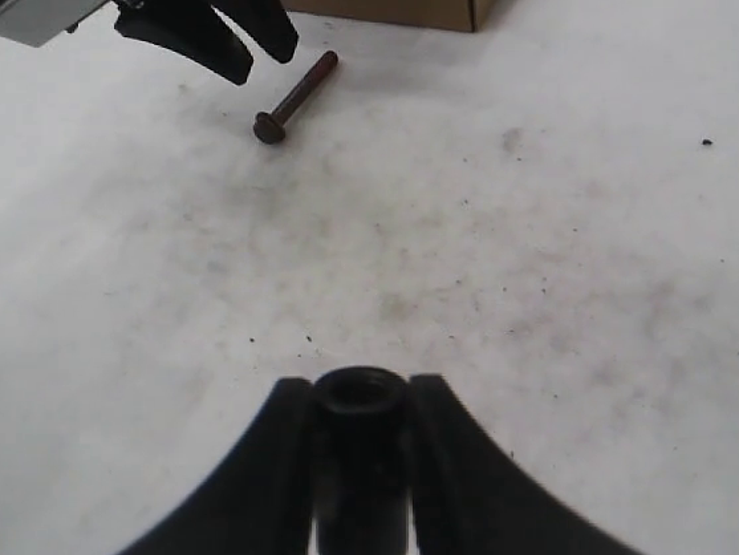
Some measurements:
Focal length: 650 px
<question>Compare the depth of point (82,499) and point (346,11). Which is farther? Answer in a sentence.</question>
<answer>As for point (82,499) and point (346,11), the farther away is point (346,11).</answer>
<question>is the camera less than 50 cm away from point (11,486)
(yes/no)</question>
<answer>Yes.</answer>
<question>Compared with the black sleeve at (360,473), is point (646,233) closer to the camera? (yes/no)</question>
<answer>No.</answer>
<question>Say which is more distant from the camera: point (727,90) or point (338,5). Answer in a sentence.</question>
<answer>Measured from the camera, the farther of point (727,90) and point (338,5) is point (338,5).</answer>
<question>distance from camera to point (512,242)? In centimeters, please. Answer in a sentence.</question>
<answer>The camera is separated from point (512,242) by 30.3 cm.</answer>
